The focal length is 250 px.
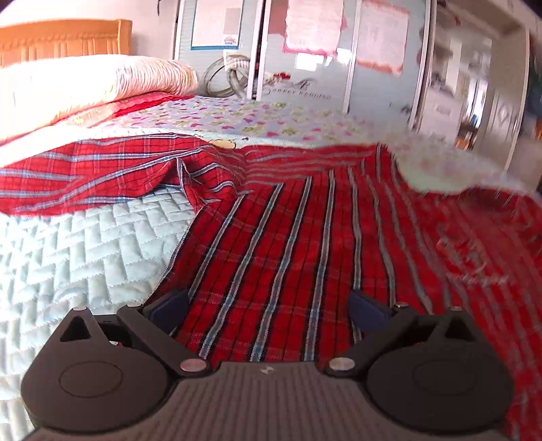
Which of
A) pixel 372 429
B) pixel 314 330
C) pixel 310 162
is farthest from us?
pixel 310 162

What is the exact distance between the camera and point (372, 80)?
1.469m

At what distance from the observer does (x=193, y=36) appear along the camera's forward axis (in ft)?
4.947

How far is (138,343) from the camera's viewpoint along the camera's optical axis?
68 mm

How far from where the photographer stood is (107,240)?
15.2 centimetres

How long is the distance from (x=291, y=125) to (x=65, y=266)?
53.8 cm

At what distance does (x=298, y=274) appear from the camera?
145 mm

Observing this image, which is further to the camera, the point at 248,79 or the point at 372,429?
the point at 248,79

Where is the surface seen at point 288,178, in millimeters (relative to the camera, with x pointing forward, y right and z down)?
(244, 18, -49)

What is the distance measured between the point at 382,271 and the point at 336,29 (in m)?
1.916

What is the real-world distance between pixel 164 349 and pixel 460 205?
0.370 m

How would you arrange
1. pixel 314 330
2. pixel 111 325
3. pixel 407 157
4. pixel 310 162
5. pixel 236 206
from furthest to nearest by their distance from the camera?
pixel 407 157 > pixel 310 162 > pixel 236 206 > pixel 314 330 > pixel 111 325

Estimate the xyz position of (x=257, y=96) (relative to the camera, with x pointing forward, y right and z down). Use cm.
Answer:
(165.8, -8.5, -96.5)

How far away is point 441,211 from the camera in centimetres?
24.6

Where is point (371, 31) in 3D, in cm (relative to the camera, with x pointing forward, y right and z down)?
(128.6, 73.3, -142.1)

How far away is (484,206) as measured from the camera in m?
0.286

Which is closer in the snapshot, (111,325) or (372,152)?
(111,325)

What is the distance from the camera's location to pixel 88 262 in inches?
5.19

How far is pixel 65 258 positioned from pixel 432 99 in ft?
6.910

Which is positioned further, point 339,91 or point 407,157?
point 339,91

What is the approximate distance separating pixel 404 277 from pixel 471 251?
10.9 centimetres

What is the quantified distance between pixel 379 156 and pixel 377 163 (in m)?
0.022

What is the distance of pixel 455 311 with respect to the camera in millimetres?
76
